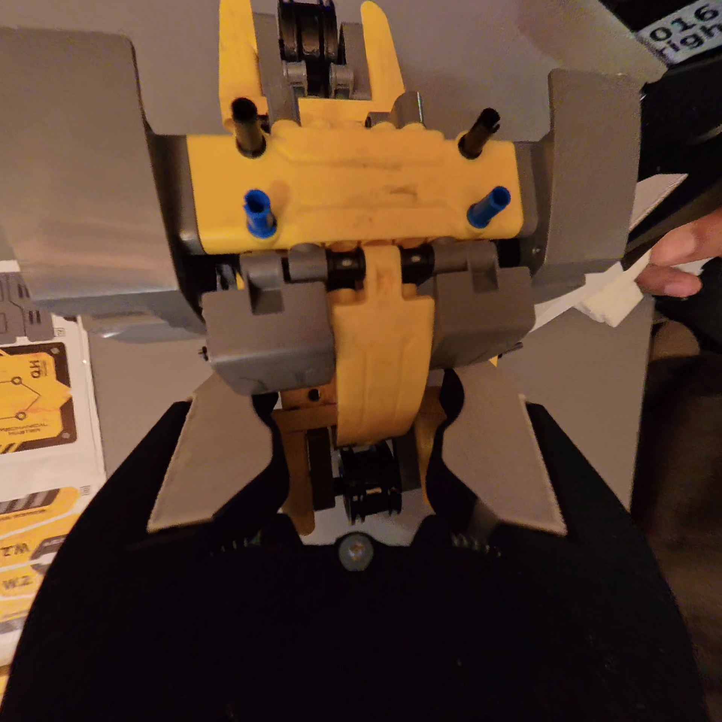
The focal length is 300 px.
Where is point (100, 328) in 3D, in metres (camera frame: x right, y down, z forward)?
(-0.059, -0.007, 0.068)

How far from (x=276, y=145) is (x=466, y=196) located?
42 mm

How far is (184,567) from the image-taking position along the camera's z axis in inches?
2.09

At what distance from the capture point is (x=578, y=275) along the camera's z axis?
0.080 metres

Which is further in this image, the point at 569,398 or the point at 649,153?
the point at 569,398

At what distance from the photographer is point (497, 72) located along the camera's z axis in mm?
214

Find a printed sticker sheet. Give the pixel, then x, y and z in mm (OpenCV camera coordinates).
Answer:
(34, 394), at (-161, 16, 149)

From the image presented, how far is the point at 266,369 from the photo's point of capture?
66 millimetres

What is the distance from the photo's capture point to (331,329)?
0.063 meters

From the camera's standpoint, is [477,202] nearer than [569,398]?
Yes

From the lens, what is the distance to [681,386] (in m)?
0.255

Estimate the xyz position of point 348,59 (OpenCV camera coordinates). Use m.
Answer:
(-0.004, -0.105, 0.105)

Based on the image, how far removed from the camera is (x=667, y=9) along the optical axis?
0.426 feet

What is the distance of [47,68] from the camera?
5.1 cm

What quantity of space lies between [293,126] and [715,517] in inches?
13.04

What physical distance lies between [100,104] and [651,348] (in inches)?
16.33

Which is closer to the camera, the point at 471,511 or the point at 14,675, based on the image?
the point at 14,675

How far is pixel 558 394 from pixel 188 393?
0.245m
